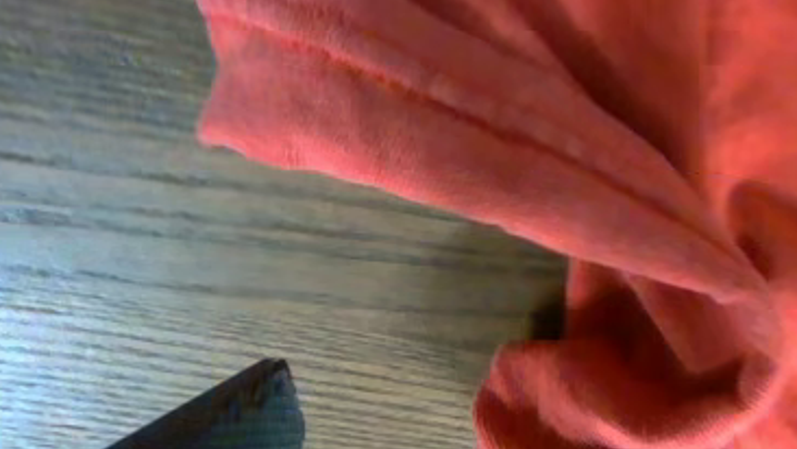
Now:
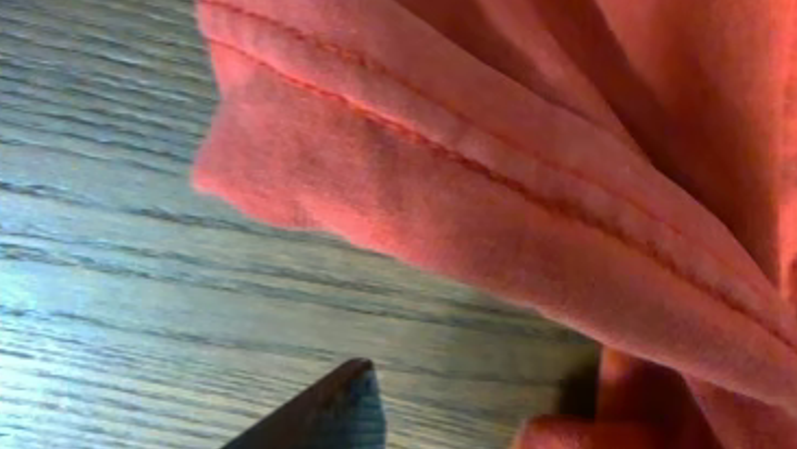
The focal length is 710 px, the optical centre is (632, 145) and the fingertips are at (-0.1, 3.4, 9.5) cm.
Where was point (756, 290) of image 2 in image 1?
[687, 201]
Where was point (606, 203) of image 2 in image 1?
[555, 134]
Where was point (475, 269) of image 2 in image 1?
[444, 189]
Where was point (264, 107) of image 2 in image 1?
[258, 64]
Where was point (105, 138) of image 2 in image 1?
[115, 112]
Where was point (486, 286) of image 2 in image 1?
[454, 204]
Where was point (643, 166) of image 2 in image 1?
[587, 104]
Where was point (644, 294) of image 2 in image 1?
[590, 204]
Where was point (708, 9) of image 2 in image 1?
out of view
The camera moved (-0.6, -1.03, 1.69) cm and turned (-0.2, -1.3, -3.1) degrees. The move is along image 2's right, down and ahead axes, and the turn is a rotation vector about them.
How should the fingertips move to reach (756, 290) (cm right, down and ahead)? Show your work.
Match in image 1: (687, 201)
Lens distortion: small
Corrected for the turn = (687, 201) rotated by (0.2, 1.3, 3.1) degrees = (700, 202)
Parallax in y = 202 - 290 = -88 px
Pixels from centre = 202 - 145 = 57 px
Depth = (focal length * move down - pixels from centre * move ahead) / parallax = (710 * (-1.03) - 57 * 1.69) / (-88) = (-731.3 - 96.33) / (-88) = -827.63 / (-88) = 9.4 cm
Right of the camera = (x - centre x) * depth / focal length = (756 - 632) * 9.4 / 710 = 1.6 cm
Down from the camera = (y - centre y) * depth / focal length = (290 - 145) * 9.4 / 710 = 1.9 cm
Offset = (right, down, depth) - fingertips = (1.6, 1.9, 9.4) - (-0.1, 3.4, 9.5) = (1.7, -1.5, -0.1) cm
Between the fingers? maybe
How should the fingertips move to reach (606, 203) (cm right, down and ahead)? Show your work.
Match in image 1: (555, 134)
Lens distortion: small
Corrected for the turn = (555, 134) rotated by (0.2, 1.3, 3.1) degrees = (572, 128)
Parallax in y = 128 - 203 = -75 px
Pixels from centre = 128 - 145 = -17 px
Depth = (focal length * move down - pixels from centre * move ahead) / parallax = (710 * (-1.03) - (-17) * 1.69) / (-75) = (-731.3 - (-28.73)) / (-75) = -702.57 / (-75) = 9.4 cm
Right of the camera = (x - centre x) * depth / focal length = (606 - 632) * 9.4 / 710 = -0.3 cm
Down from the camera = (y - centre y) * depth / focal length = (203 - 145) * 9.4 / 710 = 0.8 cm
Offset = (right, down, depth) - fingertips = (-0.3, 0.8, 9.4) - (-0.1, 3.4, 9.5) = (-0.2, -2.6, -0.1) cm
Between the fingers? no
